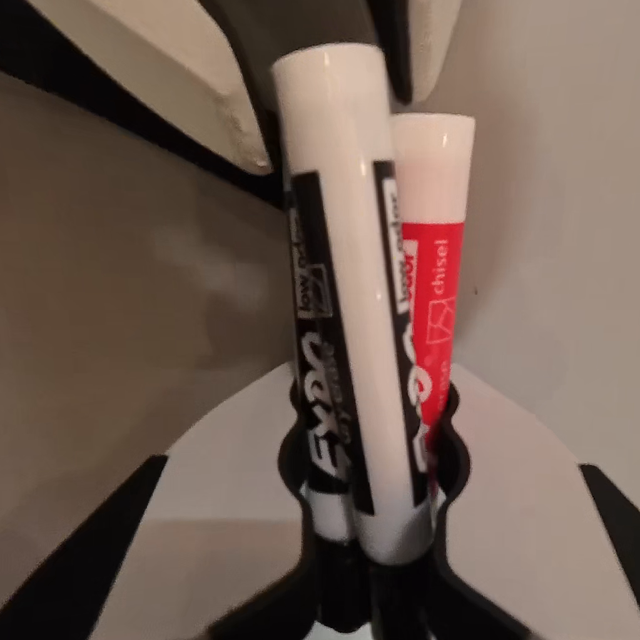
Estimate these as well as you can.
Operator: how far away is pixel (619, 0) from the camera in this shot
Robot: 5.2 inches
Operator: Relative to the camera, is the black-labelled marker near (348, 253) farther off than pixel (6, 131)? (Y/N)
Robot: N
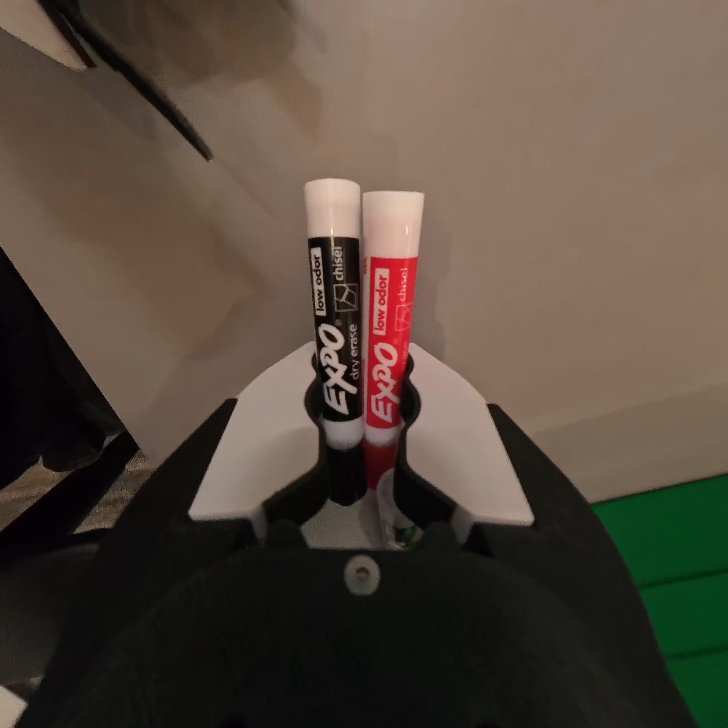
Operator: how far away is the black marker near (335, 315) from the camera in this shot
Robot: 4.1 inches
